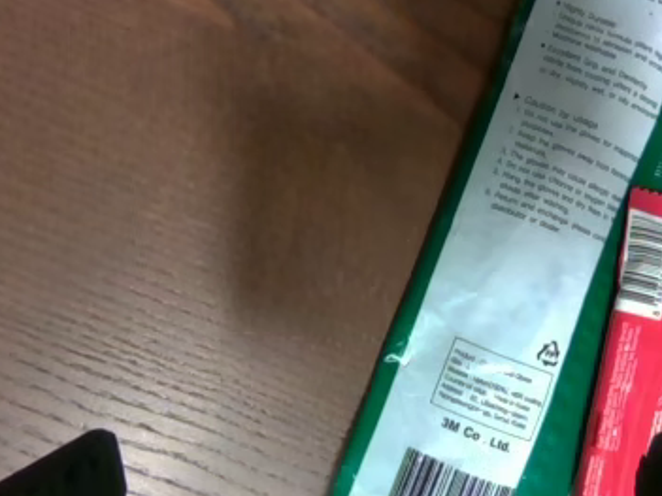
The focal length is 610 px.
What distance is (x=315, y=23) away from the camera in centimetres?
19.8

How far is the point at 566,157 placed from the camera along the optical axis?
0.189 m

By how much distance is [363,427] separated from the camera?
0.196 metres

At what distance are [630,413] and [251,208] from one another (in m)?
0.136

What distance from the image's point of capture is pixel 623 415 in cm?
18.4

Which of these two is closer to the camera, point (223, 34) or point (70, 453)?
point (70, 453)

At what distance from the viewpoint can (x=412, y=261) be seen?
201 millimetres

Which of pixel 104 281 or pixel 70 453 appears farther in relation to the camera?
pixel 104 281

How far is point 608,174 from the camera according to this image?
189 millimetres

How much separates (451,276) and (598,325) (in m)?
0.049

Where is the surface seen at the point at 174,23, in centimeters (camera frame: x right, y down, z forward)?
(-4.9, -7.0, 19.6)

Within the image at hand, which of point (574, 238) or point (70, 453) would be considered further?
point (574, 238)

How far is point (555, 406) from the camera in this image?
0.187 metres

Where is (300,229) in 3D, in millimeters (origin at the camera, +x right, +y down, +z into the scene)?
(-9, -6, 199)

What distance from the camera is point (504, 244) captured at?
0.189 metres

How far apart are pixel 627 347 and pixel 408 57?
0.382 feet

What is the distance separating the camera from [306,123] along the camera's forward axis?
199 millimetres

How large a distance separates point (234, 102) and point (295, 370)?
0.088m

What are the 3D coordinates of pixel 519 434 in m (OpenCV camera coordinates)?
(0.059, 0.059, 0.188)

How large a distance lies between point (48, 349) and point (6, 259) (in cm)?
3.0
